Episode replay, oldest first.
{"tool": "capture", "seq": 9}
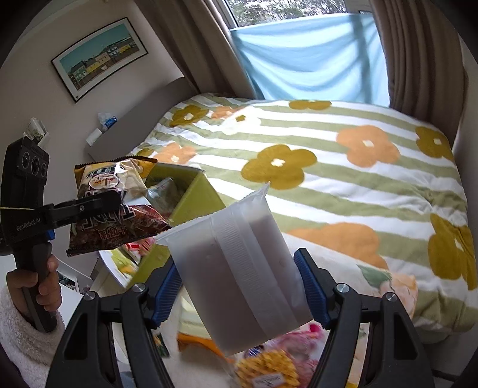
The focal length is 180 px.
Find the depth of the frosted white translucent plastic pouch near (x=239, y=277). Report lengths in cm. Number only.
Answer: 8.5
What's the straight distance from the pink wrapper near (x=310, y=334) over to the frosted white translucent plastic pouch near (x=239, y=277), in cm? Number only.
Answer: 19.5
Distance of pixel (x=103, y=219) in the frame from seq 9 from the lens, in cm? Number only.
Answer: 13.6
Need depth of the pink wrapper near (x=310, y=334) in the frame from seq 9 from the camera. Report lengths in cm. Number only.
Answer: 18.5
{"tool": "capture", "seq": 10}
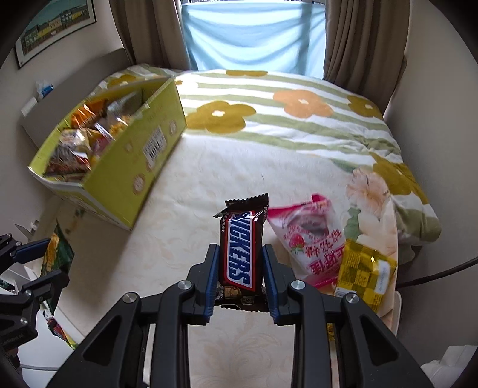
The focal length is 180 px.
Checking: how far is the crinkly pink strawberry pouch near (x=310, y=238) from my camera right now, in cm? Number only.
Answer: 20.2
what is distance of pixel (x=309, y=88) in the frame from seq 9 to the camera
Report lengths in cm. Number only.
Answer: 109.7
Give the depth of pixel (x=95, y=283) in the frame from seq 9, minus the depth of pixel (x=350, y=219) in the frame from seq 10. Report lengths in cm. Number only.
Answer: 16.2
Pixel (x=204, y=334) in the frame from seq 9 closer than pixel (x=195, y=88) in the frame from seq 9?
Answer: Yes.
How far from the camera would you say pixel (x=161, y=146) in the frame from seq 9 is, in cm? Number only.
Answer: 106.9
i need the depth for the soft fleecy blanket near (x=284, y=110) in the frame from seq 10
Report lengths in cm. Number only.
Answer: 70.0
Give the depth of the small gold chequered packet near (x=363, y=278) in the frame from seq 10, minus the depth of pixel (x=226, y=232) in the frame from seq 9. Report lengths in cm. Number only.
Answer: 6.4
